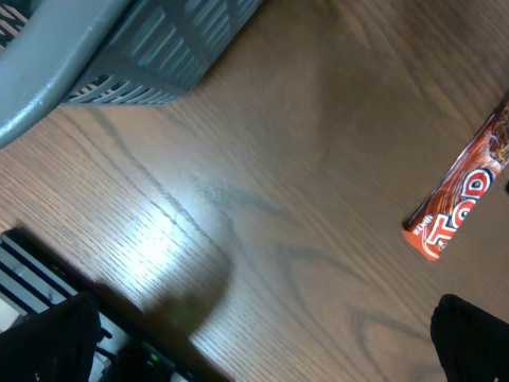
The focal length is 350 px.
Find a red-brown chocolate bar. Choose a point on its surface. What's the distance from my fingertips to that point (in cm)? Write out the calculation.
Where the fingertips would meet: pixel (261, 313), depth ≈ 9.5 cm
Red-brown chocolate bar: pixel (508, 128), depth ≈ 34.6 cm
Ahead = object depth − fingertip depth = 34.6 − 9.5 = 25.1 cm
Right of the fingertips ≈ 24.8 cm
Down from the fingertips ≈ -9.7 cm
Total distance = √(ahead² + right² + down²) = √(25.1² + 24.8² + (-9.7)²) = 36.6 cm
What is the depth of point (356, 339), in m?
0.39
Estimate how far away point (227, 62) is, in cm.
35.6
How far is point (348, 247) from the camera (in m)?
0.38
